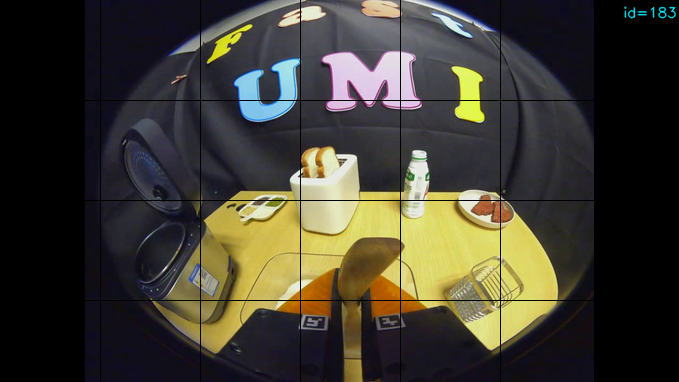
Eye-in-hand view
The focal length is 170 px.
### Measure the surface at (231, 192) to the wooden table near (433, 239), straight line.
88.5 cm

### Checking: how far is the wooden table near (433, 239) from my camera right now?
36.0 cm

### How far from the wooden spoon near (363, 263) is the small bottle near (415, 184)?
37.6 cm

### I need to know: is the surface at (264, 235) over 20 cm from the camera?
yes

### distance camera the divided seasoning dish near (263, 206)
56.5 cm

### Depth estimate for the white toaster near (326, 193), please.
37.0 cm

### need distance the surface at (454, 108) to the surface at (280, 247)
83.6 cm

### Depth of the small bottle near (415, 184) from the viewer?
40.7 cm

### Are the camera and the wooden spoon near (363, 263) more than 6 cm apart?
yes

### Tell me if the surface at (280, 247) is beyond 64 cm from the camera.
no

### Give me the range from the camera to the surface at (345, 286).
9.0 cm

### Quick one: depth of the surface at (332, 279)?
11.5 cm

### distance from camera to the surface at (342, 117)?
60.0 cm

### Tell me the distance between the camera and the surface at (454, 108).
50.4 cm

